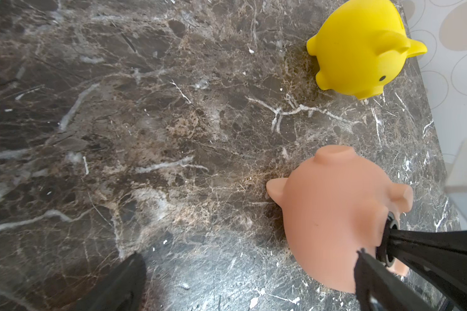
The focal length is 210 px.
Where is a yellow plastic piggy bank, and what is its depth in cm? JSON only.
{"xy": [361, 47], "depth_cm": 24.5}
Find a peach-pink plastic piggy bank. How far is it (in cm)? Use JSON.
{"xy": [338, 195], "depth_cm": 16.5}
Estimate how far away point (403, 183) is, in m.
0.40
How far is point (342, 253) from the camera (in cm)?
15.6
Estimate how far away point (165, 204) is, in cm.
17.6
